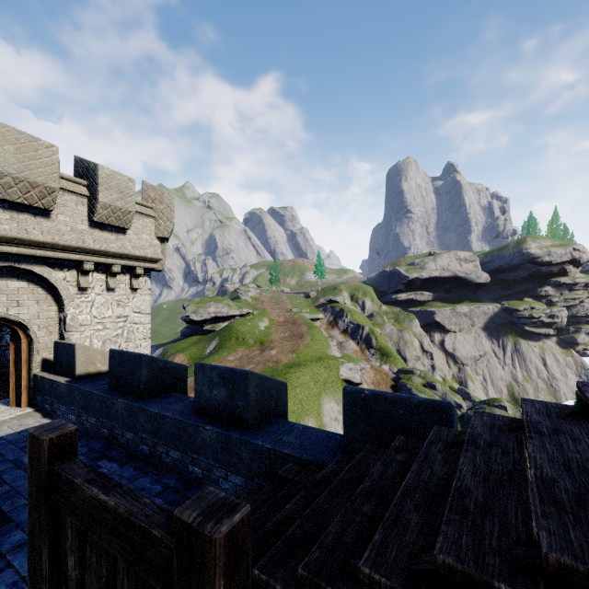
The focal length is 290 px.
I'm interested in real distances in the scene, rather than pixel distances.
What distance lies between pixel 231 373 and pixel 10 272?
7.92 metres

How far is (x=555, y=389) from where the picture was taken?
60250 mm

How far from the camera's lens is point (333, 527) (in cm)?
182

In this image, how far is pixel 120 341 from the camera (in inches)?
439

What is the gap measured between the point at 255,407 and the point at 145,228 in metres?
9.62

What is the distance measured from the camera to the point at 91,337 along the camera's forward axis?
10.1 m

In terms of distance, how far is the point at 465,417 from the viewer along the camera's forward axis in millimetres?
34250

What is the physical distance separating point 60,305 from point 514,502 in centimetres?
1164

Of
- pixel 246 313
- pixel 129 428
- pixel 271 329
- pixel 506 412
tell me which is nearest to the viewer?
pixel 129 428

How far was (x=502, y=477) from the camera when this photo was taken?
1.66m

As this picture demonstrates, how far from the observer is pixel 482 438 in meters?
2.10

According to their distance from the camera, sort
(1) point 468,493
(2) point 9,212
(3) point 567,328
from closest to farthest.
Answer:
(1) point 468,493, (2) point 9,212, (3) point 567,328

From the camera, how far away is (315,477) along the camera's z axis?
3.29 m

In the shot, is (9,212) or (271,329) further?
(271,329)

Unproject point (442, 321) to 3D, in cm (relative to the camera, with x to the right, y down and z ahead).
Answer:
(3332, 612, 6644)

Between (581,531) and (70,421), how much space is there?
31.7ft

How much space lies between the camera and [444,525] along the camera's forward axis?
51.6 inches

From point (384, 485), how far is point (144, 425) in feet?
17.5

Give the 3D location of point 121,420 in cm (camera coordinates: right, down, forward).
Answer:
(-371, 270, 633)

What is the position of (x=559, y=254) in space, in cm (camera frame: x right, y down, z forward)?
(5784, -875, 6438)

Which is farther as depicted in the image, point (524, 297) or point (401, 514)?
point (524, 297)

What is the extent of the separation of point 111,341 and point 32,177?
574cm
